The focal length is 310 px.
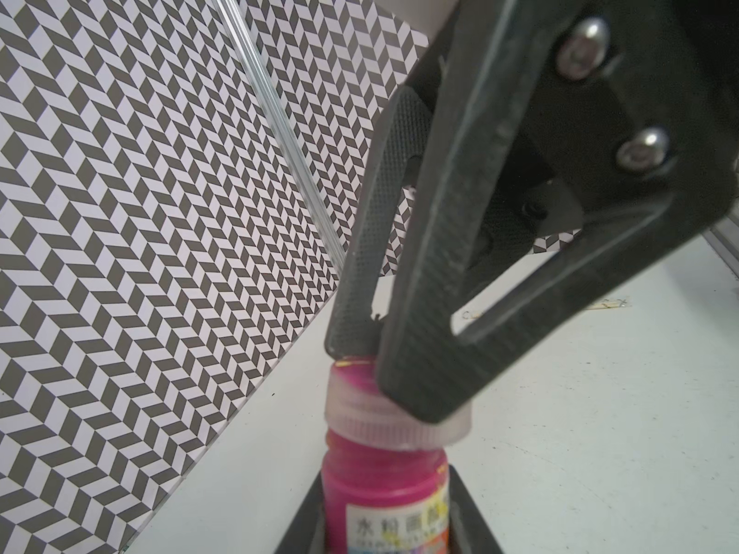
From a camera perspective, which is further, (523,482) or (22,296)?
(22,296)

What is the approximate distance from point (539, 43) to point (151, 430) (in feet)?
1.862

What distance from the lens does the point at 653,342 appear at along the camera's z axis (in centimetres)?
34.0

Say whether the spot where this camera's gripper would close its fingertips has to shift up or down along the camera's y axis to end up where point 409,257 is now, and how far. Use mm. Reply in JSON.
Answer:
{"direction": "up", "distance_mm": 59}

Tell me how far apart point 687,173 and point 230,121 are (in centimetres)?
68.1

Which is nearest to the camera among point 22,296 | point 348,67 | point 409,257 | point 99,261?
point 409,257

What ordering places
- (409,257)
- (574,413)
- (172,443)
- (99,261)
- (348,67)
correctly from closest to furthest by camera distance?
(409,257), (574,413), (99,261), (172,443), (348,67)

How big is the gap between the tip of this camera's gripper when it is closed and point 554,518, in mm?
251

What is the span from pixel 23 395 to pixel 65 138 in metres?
0.289

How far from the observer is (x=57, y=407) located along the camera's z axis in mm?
360

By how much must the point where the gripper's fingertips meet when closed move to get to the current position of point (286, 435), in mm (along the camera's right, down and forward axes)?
(-119, 158, 342)

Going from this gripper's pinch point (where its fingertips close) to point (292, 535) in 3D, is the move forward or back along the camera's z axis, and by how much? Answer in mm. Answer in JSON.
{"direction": "back", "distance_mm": 28}

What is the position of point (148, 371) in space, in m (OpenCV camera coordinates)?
(-0.319, 0.129, 0.440)

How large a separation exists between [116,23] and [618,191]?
64.9 centimetres

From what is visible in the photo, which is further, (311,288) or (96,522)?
(311,288)

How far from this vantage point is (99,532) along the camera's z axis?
1.225ft

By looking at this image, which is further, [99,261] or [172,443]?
[172,443]

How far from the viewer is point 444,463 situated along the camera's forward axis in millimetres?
70

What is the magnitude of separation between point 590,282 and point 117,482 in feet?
1.851

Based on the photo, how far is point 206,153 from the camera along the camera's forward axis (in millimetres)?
555

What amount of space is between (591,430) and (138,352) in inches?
22.07

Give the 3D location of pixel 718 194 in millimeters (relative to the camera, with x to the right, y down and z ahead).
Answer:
(69, -16, 62)

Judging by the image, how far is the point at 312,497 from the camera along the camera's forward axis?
76mm

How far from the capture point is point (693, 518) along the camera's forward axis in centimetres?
21.2

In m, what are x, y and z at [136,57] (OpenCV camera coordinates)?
(-0.341, -0.300, 0.478)

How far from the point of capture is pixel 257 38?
0.645m

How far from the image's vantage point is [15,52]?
0.373m
